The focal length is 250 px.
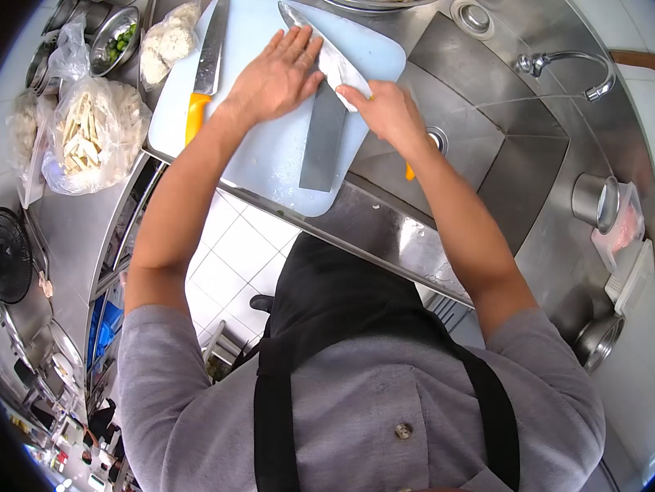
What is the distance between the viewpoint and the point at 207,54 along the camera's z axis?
30.0 centimetres

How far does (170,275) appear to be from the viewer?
225 mm

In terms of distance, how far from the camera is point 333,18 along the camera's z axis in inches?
11.40

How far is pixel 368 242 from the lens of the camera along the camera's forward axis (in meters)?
0.48

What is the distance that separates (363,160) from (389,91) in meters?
0.43

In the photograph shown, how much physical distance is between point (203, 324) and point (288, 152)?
170.8cm

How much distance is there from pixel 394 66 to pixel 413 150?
181mm

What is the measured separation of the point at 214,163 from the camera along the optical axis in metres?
0.26

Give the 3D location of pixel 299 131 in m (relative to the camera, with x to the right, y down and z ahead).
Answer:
(-0.048, -0.181, 0.371)

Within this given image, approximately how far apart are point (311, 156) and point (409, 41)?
28.6cm

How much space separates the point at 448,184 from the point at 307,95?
224 mm

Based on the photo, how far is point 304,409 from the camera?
0.512 feet

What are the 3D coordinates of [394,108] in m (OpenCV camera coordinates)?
(0.084, -0.178, 0.283)

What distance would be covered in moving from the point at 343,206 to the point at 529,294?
33.6 centimetres

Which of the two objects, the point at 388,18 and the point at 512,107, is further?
the point at 512,107

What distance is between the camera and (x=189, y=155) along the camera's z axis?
0.804ft

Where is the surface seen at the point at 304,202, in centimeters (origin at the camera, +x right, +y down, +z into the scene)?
(-3.9, -7.3, 42.2)

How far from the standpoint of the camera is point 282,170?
397 millimetres

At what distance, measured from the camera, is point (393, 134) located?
0.29 metres
